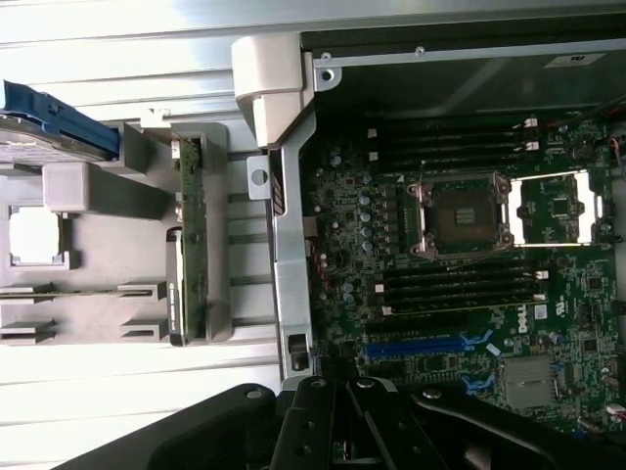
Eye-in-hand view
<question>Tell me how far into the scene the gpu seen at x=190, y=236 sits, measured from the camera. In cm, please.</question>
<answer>30.1 centimetres.</answer>
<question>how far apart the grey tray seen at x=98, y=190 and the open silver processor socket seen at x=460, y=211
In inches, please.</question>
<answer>About 11.5 inches.</answer>
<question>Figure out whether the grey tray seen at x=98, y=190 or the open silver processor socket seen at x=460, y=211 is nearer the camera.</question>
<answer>The grey tray is closer to the camera.</answer>
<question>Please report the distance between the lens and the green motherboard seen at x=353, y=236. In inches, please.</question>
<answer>Estimated at 13.9 inches.</answer>
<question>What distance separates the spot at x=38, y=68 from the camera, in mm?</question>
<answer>366 millimetres or so.</answer>
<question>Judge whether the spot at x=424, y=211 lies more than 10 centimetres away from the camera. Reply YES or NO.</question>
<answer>YES.</answer>
